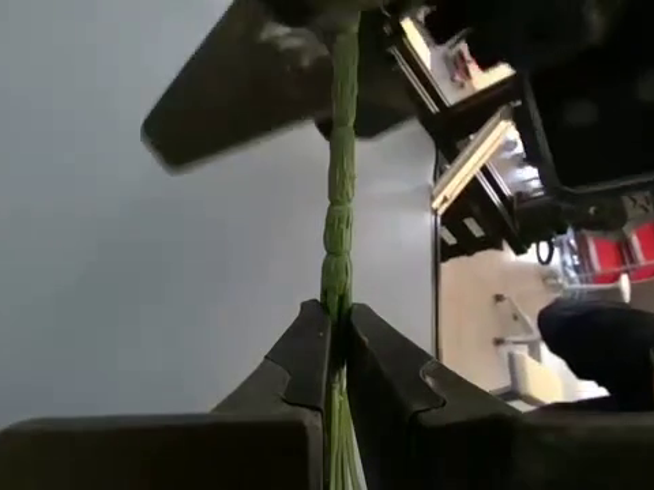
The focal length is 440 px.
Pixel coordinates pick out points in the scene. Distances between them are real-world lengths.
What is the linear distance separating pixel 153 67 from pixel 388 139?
0.878 feet

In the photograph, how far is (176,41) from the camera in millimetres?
241

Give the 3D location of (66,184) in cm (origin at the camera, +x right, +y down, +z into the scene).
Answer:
(-10.3, -2.4, 16.7)

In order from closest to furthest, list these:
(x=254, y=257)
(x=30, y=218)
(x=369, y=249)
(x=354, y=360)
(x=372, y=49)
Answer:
(x=354, y=360) < (x=372, y=49) < (x=30, y=218) < (x=254, y=257) < (x=369, y=249)

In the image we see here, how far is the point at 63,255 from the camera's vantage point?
15.9cm

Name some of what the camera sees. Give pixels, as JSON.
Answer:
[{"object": "single green stem", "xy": [334, 266]}]

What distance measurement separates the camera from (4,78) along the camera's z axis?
15.9 cm

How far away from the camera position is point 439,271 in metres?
0.457

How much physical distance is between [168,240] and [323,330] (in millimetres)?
134

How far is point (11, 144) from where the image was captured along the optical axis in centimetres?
15.4

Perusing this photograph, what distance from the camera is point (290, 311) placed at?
0.254 meters

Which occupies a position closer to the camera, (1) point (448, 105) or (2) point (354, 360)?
(2) point (354, 360)

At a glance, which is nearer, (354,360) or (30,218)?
(354,360)

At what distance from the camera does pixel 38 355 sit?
142 mm

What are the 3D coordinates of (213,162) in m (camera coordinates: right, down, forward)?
(-0.062, -0.045, 0.238)

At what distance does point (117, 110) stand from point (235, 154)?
73 millimetres

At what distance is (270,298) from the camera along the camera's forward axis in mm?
243

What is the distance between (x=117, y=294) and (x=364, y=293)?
19.2 centimetres
